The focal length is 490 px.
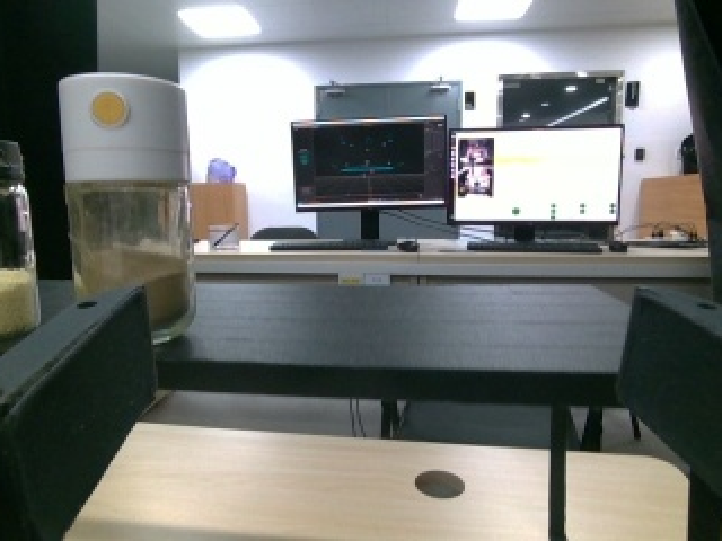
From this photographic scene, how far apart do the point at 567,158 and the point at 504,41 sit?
3.077 metres

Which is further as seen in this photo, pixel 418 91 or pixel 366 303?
pixel 418 91

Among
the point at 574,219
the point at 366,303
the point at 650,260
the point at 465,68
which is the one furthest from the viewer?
the point at 465,68

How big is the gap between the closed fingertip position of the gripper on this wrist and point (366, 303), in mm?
224

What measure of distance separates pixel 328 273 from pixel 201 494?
3.812 feet

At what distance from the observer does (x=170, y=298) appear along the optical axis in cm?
23.9

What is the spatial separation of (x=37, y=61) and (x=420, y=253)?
126.6 centimetres

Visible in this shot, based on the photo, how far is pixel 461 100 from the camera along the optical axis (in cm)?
437.5

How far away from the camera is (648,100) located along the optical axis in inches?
166.58

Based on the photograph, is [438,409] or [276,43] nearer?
[438,409]

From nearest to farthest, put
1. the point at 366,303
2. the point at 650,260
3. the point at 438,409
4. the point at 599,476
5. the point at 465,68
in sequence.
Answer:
1. the point at 366,303
2. the point at 599,476
3. the point at 438,409
4. the point at 650,260
5. the point at 465,68

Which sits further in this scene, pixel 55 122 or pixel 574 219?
pixel 574 219

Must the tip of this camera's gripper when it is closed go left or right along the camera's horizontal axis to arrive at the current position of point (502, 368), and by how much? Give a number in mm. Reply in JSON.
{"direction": "right", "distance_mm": 55}

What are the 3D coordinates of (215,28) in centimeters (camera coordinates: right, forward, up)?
(-131.7, 434.6, 219.4)

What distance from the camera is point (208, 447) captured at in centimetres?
57.2

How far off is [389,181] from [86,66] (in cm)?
107.5

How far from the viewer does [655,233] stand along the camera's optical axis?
1906 millimetres

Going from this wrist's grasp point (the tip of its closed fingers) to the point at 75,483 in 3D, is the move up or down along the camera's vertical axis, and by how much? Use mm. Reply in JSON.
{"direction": "down", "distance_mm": 25}

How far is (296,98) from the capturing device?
4.600 m

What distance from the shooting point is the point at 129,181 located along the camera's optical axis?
0.220 metres

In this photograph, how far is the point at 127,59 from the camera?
442.2cm

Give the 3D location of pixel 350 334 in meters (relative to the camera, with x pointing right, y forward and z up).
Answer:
(-0.006, 0.261, -0.034)

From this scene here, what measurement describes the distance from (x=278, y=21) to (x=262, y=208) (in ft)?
5.552

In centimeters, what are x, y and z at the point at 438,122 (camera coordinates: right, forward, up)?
(29.0, 184.5, 55.4)

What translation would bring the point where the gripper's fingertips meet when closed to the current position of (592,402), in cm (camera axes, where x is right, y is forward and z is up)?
(9.1, 9.1, -4.8)

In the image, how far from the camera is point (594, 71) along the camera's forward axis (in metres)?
4.255

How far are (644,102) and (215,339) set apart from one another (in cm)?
491.5
